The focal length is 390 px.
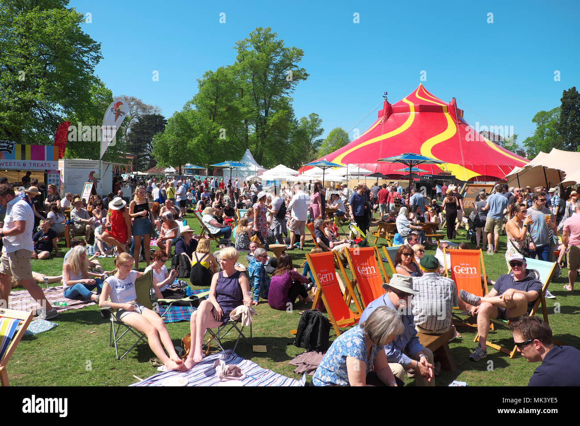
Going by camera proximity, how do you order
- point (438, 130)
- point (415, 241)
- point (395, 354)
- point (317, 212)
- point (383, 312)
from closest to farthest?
1. point (383, 312)
2. point (395, 354)
3. point (415, 241)
4. point (317, 212)
5. point (438, 130)

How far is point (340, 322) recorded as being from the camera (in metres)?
5.02

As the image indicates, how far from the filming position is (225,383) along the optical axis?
368 cm

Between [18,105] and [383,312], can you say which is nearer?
[383,312]

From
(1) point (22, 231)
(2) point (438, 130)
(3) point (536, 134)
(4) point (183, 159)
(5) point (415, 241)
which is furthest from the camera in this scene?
(3) point (536, 134)

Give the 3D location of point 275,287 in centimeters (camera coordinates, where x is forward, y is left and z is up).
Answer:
(600, 23, -115)

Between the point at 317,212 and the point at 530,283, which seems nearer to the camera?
the point at 530,283

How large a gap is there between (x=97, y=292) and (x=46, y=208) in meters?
7.68

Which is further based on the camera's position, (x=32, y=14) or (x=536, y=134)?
(x=536, y=134)

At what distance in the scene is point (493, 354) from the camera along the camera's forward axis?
14.8 ft

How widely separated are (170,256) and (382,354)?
707 cm

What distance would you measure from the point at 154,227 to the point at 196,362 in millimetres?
4987

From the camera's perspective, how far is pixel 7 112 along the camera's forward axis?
2127 centimetres

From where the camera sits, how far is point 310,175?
1844 cm

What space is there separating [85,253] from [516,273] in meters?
6.24

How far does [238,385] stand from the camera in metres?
3.64

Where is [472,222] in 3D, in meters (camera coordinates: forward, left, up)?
(12.07, -5.70, -0.29)

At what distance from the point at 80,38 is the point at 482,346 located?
2837 cm

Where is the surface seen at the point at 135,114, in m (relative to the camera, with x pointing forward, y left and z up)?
(64.75, 25.84, 16.49)

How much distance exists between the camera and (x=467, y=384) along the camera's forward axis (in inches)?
148

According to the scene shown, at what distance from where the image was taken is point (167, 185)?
21375 millimetres
